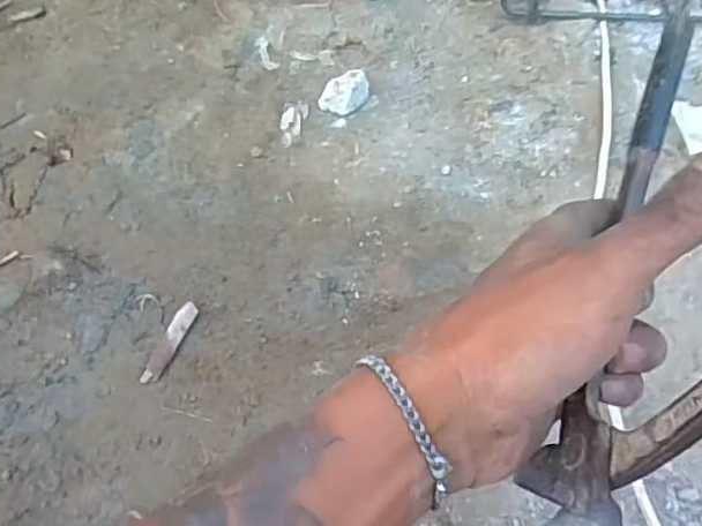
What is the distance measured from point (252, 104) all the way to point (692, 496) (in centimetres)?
61.2

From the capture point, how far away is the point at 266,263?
685 millimetres

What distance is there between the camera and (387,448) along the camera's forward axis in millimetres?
179

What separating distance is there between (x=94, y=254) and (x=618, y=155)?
0.576m

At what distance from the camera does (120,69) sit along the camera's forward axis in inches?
32.23

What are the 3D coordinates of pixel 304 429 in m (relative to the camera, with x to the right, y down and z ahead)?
(-0.013, 0.047, 0.181)

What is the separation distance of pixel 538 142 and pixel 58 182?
0.535 metres

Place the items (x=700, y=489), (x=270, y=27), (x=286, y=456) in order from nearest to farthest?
(x=286, y=456), (x=700, y=489), (x=270, y=27)

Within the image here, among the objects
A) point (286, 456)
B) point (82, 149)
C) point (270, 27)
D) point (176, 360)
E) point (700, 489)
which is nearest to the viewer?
point (286, 456)

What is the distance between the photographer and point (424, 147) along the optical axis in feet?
2.422

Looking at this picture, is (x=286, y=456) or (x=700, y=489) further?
(x=700, y=489)

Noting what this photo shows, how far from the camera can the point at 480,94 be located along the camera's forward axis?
0.777 meters

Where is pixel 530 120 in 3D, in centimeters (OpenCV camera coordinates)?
(20.1, -16.0, 73.0)

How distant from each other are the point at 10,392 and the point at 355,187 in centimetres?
39.8

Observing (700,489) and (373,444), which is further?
(700,489)

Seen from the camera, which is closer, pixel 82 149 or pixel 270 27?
pixel 82 149

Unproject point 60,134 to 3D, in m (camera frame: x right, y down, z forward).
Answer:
(-0.343, -0.152, 0.765)

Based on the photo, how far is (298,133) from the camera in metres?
0.773

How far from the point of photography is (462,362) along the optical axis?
18.5 centimetres

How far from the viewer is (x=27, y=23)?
2.938ft

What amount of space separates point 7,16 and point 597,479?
99.1 cm

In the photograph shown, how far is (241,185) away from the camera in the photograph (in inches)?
28.86

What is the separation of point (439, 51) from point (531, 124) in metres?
0.170
